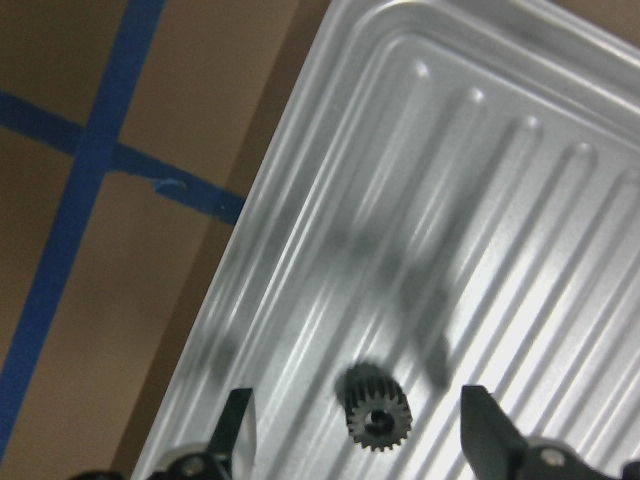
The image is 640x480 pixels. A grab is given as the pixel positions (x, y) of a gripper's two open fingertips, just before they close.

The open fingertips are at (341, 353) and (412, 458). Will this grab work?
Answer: Yes

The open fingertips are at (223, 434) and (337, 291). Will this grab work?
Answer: No

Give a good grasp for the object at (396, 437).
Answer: [[312, 422], [437, 391]]

